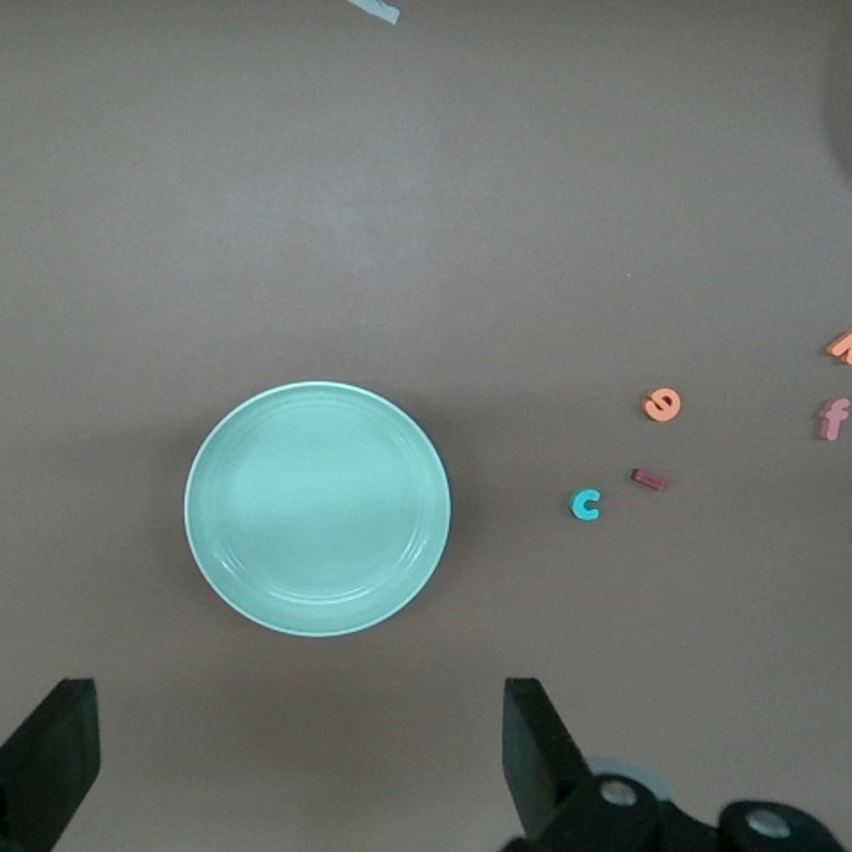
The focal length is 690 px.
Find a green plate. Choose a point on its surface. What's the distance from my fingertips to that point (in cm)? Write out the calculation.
Where the fingertips would meet: pixel (303, 693), depth ≈ 16.4 cm
Green plate: pixel (318, 497), depth ≈ 53.4 cm
Forward = object depth − fingertip depth = 53.4 − 16.4 = 37.0 cm
Right of the fingertips ≈ -1.1 cm
Down from the fingertips ≈ -1.3 cm
Distance = √(forward² + right² + down²) = √(37.0² + (-1.1)² + (-1.3)²) = 37.0 cm
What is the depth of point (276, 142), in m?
0.49
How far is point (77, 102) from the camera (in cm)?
48.0
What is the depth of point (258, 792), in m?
0.58
